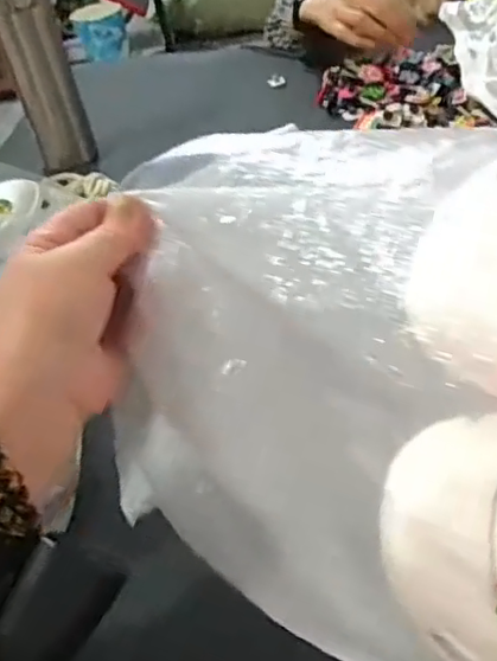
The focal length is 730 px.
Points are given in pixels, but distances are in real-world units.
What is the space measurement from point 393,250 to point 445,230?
2.1 cm

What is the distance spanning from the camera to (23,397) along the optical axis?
0.304 metres

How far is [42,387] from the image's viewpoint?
0.307m

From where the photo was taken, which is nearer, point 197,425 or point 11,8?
point 197,425

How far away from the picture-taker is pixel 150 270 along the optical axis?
356 mm

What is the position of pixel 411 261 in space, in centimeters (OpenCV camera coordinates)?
(6.0, -2.6, 26.5)

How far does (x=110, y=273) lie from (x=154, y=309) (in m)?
0.027

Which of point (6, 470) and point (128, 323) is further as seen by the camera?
point (128, 323)

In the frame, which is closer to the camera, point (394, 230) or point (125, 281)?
point (394, 230)

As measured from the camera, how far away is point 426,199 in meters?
0.262

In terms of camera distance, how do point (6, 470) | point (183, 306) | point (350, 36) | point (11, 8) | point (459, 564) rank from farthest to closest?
point (350, 36)
point (11, 8)
point (183, 306)
point (6, 470)
point (459, 564)

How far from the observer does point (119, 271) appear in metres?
0.351

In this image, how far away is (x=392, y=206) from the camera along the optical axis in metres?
0.267

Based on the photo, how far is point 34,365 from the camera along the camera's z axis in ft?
1.008

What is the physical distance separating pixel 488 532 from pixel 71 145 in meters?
0.721

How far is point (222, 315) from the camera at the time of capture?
1.087 feet

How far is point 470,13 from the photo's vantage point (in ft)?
2.515

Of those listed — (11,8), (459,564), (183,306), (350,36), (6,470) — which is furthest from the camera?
(350,36)

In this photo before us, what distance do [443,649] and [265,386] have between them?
0.123 meters

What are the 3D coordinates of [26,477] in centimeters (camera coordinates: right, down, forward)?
(-9.0, 6.0, 31.7)

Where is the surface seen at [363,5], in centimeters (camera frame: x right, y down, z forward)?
(13.4, -38.1, 81.6)

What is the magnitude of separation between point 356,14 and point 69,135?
0.362 meters

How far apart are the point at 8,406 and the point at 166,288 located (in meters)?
0.090
